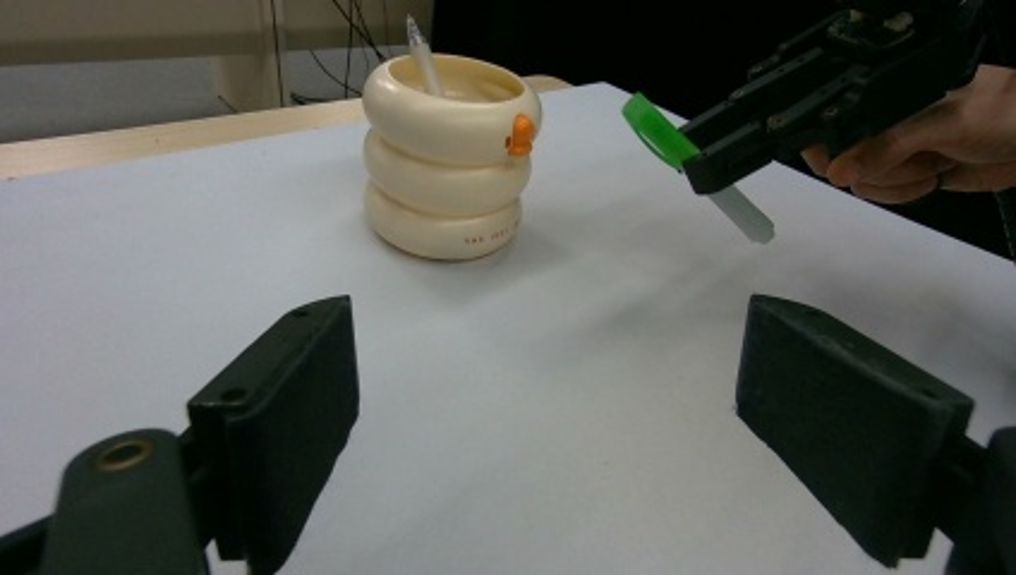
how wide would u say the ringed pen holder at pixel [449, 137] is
9.3 centimeters.
